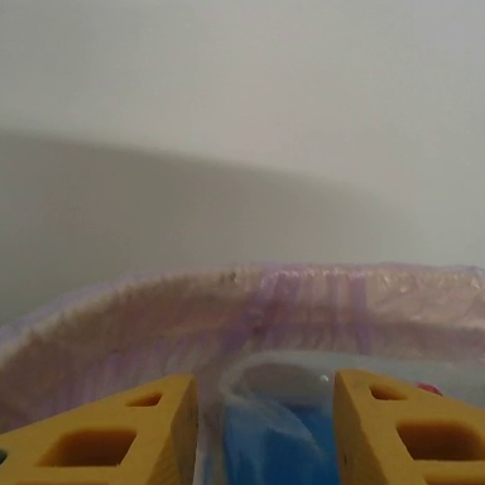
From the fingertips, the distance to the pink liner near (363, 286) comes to 61 millimetres.
